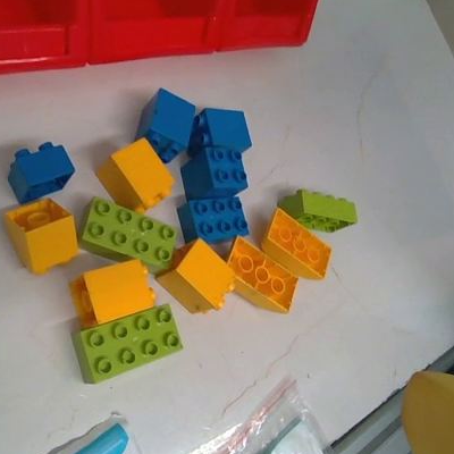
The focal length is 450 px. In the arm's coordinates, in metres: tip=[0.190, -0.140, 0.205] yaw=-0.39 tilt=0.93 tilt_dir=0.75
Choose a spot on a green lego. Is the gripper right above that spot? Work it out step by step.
Green lego: pixel (111, 349)
Going straight down, the gripper lands at: (15, 403)
Error right in the image: about 0.048 m
Error up in the image: about 0.030 m
Image right, in the arm's axes = (cos(yaw), sin(yaw)) = (cos(-0.39), sin(-0.39)) = (0.925, -0.380)
Image up, in the arm's axes = (-sin(yaw), cos(yaw)) = (0.380, 0.925)
Move = error right * image right + error up * image up = 0.048 * (0.925, -0.380) + 0.030 * (0.380, 0.925) = (0.056, 0.010) m
Goal = tip + move = (0.190, -0.140) + (0.056, 0.010) = (0.246, -0.130) m
Distance to move = sqrt(0.056^2 + 0.010^2) = 0.057 m
Lined up (within 0.02 m)? 0.057 >= 0.02, so no
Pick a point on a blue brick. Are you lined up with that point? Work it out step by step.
Blue brick: pixel (41, 173)
Going straight down, the gripper lands at: (15, 403)
Error right in the image: about -0.005 m, after correcting for the viewing angle (in raw pixels, the point is right of the landing spot)
Error up in the image: about 0.129 m
Image right, in the arm's axes = (cos(yaw), sin(yaw)) = (cos(-0.39), sin(-0.39)) = (0.925, -0.380)
Image up, in the arm's axes = (-sin(yaw), cos(yaw)) = (0.380, 0.925)
Move = error right * image right + error up * image up = -0.005 * (0.925, -0.380) + 0.129 * (0.380, 0.925) = (0.044, 0.121) m
Goal = tip + move = (0.190, -0.140) + (0.044, 0.121) = (0.234, -0.019) m
Distance to move = sqrt(0.044^2 + 0.121^2) = 0.129 m
Lined up (within 0.02 m)? 0.129 >= 0.02, so no
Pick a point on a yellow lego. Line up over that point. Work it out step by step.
Yellow lego: pixel (41, 227)
Going straight down, the gripper lands at: (15, 403)
Error right in the image: about -0.002 m
Error up in the image: about 0.094 m
Image right, in the arm's axes = (cos(yaw), sin(yaw)) = (cos(-0.39), sin(-0.39)) = (0.925, -0.380)
Image up, in the arm's axes = (-sin(yaw), cos(yaw)) = (0.380, 0.925)
Move = error right * image right + error up * image up = -0.002 * (0.925, -0.380) + 0.094 * (0.380, 0.925) = (0.034, 0.088) m
Goal = tip + move = (0.190, -0.140) + (0.034, 0.088) = (0.224, -0.052) m
Distance to move = sqrt(0.034^2 + 0.088^2) = 0.094 m
Lined up before the move (within 0.02 m)? 0.094 >= 0.02, so no
